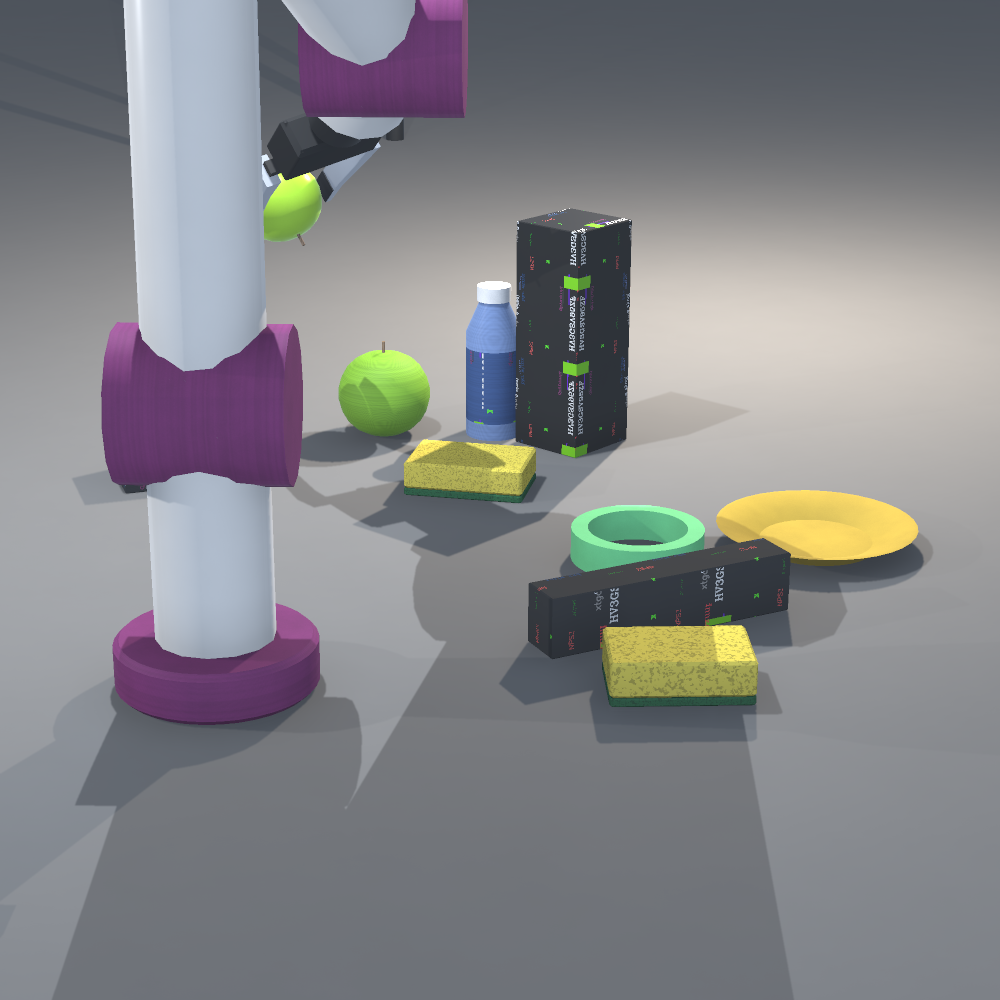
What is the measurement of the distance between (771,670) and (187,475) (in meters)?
0.41

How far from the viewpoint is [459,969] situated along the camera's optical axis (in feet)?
3.55

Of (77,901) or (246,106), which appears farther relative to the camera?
(246,106)

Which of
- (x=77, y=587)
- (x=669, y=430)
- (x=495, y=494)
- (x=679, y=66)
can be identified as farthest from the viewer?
(x=679, y=66)

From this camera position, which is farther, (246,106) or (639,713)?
(639,713)

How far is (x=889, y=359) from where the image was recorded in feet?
7.02

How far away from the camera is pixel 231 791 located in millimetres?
1263

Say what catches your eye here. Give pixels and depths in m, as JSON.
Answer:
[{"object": "sponge", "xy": [470, 471], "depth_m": 1.735}, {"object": "box", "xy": [572, 331], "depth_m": 1.809}]

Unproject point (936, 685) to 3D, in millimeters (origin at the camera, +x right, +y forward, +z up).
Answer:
(288, 1407, -122)

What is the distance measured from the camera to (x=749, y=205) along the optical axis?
2834mm

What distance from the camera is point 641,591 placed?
146.1 cm

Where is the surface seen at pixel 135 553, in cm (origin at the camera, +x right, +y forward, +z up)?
(-27.8, 162.8, -4.1)

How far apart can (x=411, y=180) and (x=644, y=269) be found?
597mm

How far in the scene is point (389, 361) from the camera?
186.9cm

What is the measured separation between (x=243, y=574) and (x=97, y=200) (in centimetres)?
161.0

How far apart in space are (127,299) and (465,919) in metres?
1.36

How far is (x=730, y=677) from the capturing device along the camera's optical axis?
1.37 meters

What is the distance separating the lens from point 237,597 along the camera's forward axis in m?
1.35
